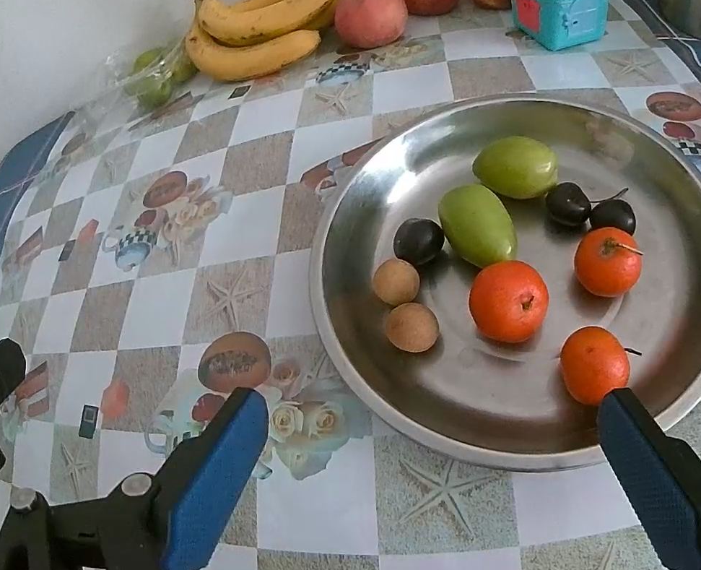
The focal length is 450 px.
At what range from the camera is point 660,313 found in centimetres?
19.3

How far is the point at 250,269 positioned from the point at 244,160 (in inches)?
4.43

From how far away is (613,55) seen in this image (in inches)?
11.95

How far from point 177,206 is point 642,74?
413 mm

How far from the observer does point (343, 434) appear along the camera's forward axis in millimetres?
220

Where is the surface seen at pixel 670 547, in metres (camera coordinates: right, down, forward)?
(0.058, 0.052, 0.057)

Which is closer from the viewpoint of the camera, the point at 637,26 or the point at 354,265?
the point at 354,265

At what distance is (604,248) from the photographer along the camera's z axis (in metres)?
0.192

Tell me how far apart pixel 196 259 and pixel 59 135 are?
491mm

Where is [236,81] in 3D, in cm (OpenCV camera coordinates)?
(-13.2, -21.8, 43.8)

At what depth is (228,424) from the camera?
97 millimetres

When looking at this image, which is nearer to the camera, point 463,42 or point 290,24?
point 463,42

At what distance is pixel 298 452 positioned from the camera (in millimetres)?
222

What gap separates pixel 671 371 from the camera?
0.550 feet

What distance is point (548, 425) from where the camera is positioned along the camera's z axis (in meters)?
0.185

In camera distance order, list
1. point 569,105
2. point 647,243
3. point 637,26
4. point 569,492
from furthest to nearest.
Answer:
point 637,26 → point 569,105 → point 647,243 → point 569,492

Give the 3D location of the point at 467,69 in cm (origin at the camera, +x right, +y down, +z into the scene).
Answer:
(9.4, -18.4, 33.6)

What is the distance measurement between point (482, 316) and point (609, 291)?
0.068 metres

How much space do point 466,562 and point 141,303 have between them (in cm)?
28.0

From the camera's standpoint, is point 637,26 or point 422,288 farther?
point 637,26

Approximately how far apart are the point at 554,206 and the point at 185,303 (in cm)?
25.0

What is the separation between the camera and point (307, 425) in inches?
8.96

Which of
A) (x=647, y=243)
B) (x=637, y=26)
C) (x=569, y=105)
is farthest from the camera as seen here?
(x=637, y=26)
